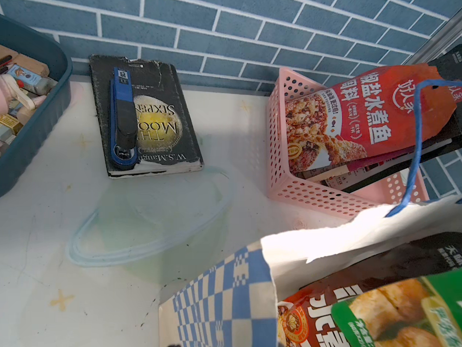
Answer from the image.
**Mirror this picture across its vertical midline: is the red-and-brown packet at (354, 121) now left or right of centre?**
left

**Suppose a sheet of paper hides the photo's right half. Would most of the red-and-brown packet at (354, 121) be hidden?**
yes

